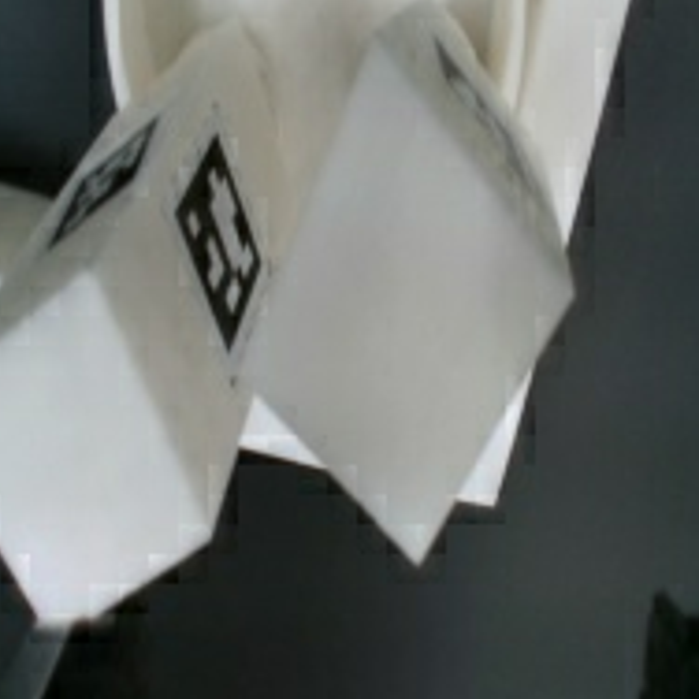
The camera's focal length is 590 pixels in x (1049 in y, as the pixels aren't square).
Which has the lower depth value, the surface at (529, 340) or the surface at (593, 559)?
The surface at (529, 340).
Depth estimate for the surface at (581, 213), please. A rough figure will do.
About 19 centimeters.
quick q: the surface at (236, 13) under 8 centimeters from the cam?
No.
Can you tell how far the surface at (35, 291) is from the camera? A rough figure will do.
About 10 centimeters.
how far the surface at (135, 492) from the surface at (529, 340)
A rough figure will do.
About 7 centimeters.
I'm checking: the surface at (27, 24) further than 30 centimeters from the camera?
No.
What's the camera's distance to the surface at (135, 492)? A rough figure will do.
About 10 centimeters.
Report the point-to-point distance between the surface at (35, 291) and the surface at (581, 213). A rough figure will do.
About 16 centimeters.
